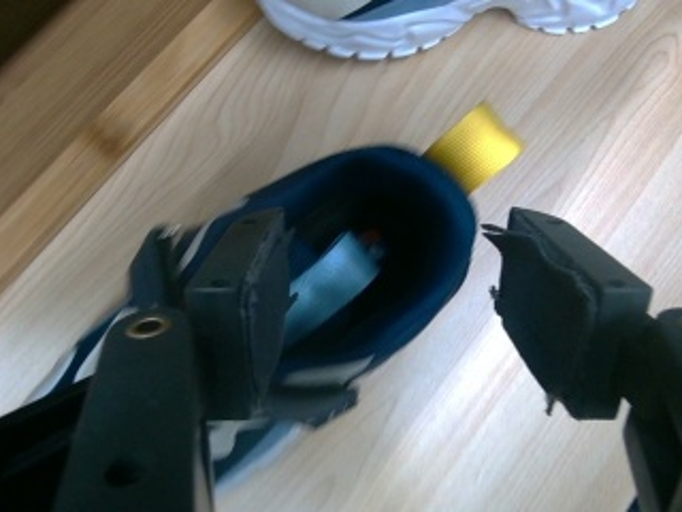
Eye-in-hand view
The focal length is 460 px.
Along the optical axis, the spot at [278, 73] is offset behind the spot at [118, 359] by 180 mm.
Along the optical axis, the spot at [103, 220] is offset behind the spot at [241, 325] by 155 mm.
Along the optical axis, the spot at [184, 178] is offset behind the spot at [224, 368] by 158 mm.
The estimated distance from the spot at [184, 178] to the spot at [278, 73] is 74 mm.
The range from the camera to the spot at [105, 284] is 230 mm.
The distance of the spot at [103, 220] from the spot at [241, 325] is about 187 mm.
